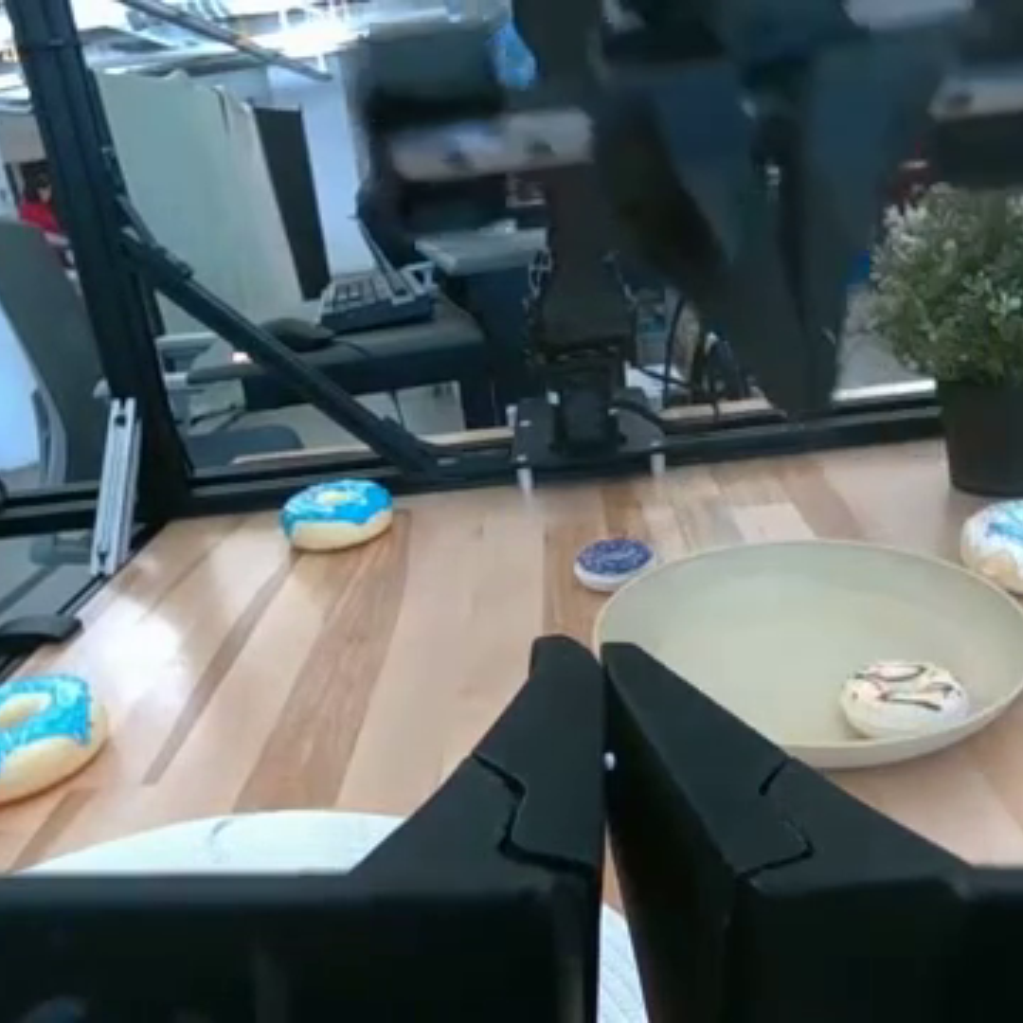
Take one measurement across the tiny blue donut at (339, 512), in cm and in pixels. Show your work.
Actual size ≈ 8.0 cm
Edge pixels: (282, 515), (390, 515)
Size in pixels = 390 - 282 = 108 px
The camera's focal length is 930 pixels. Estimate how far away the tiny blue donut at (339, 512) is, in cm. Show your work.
Depth = focal length × actual size / size in pixels = 930 × 8.0 / 108 = 68.9 cm
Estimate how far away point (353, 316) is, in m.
1.195
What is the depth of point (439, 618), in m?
0.550
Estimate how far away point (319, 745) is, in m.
0.439
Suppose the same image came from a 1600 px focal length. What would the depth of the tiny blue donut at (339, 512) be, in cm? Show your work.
Depth = focal length × actual size / size in pixels = 1600 × 8.0 / 108 = 118.5 cm
